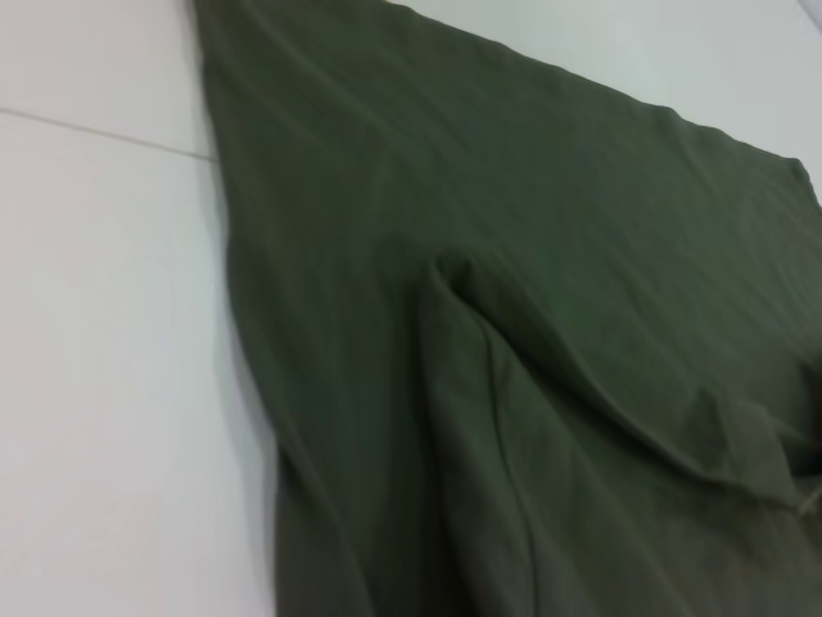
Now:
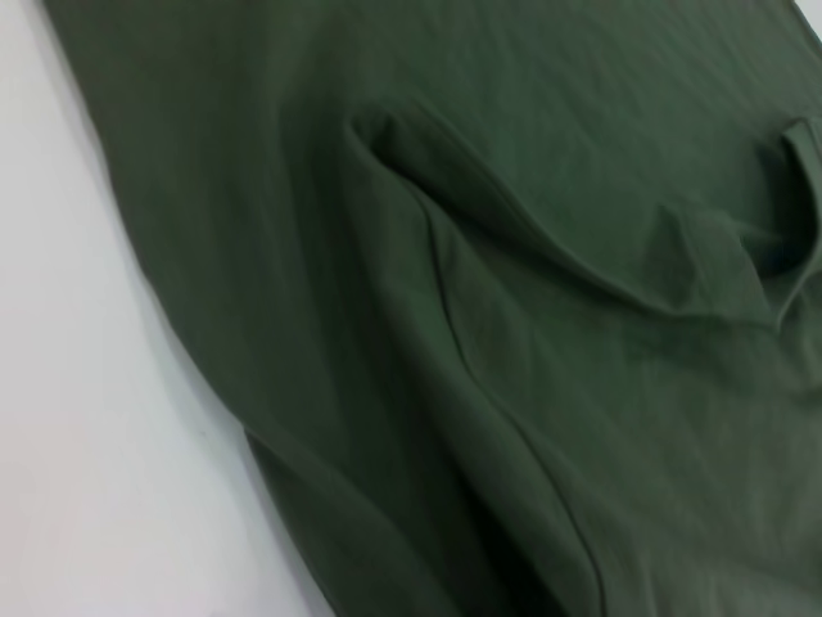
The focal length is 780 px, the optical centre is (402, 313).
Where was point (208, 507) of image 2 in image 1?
out of view
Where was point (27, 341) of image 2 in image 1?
[151, 520]
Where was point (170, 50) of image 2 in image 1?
[294, 263]
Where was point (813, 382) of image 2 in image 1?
out of view
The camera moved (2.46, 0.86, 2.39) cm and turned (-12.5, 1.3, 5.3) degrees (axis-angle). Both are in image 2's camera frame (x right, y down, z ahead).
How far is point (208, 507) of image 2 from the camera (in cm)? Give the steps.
Match in image 1: out of view, so can't triangulate
Estimated depth ≈ 20.6 cm
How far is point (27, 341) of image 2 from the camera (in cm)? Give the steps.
Match in image 1: (151, 520)
Lens distortion: small
With the camera's turn undone = (151, 520) rotated by (12.5, -1.3, -5.3) degrees = (153, 368)
Shift in x = 153 − 27 = 126 px
Pixels from centre = 153 − 402 = -249 px
Depth = (focal length × move right − pixels from centre × move ahead) / shift = (780 × 2.46 − (-249) × 2.39) / 126 = (1918.8 − (-595.11)) / 126 = 2513.91 / 126 = 20.0 cm
